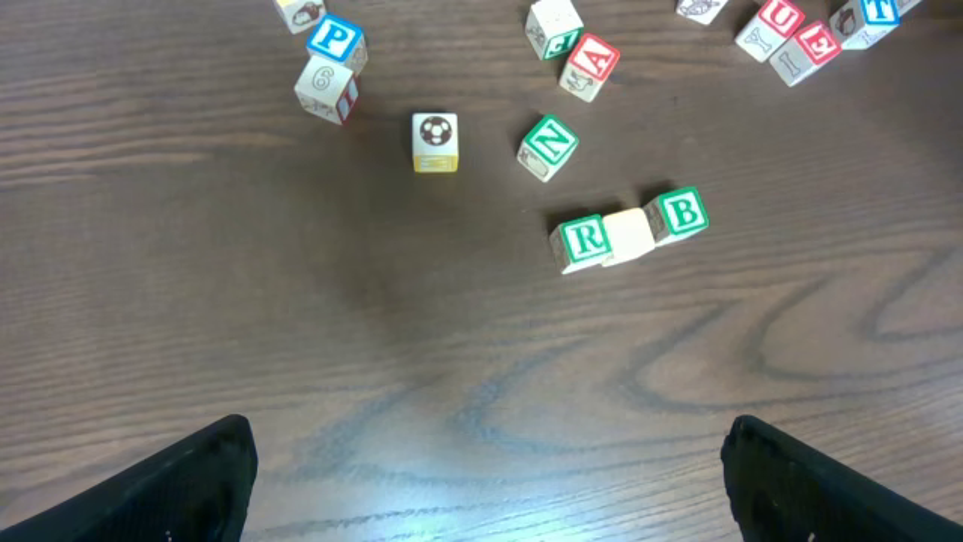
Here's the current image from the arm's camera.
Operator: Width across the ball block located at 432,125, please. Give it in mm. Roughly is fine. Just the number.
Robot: 30
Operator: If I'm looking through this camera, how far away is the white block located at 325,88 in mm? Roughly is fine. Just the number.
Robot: 323
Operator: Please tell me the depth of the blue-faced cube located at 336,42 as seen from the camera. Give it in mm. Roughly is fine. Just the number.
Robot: 329
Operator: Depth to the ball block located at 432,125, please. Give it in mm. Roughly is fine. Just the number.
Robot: 325
